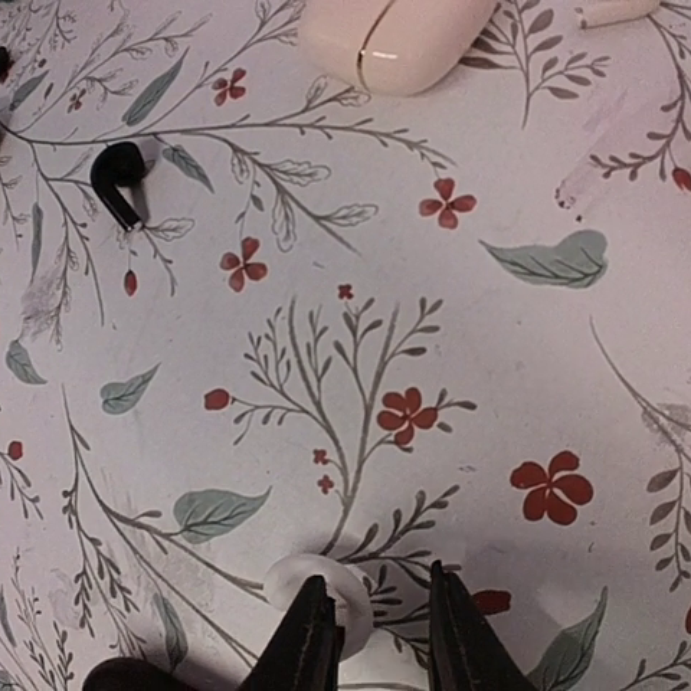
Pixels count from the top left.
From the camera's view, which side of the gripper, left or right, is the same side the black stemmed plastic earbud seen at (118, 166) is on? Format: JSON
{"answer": "left"}

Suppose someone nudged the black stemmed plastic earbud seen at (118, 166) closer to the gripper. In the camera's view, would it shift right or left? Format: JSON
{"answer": "right"}

